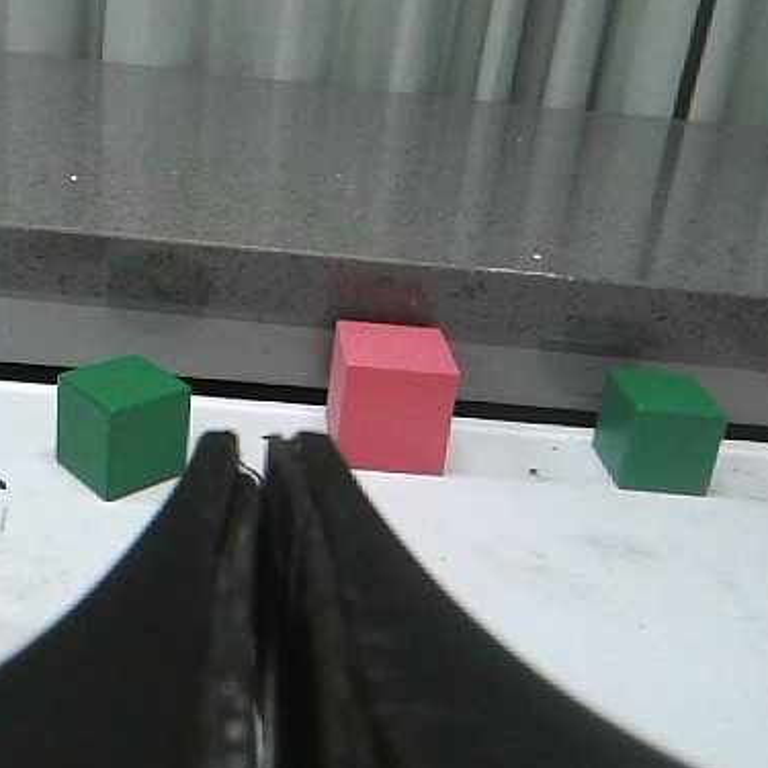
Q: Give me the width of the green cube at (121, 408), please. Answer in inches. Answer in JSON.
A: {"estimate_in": 2.5}
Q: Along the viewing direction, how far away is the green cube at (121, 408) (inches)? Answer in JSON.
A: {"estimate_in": 18.3}
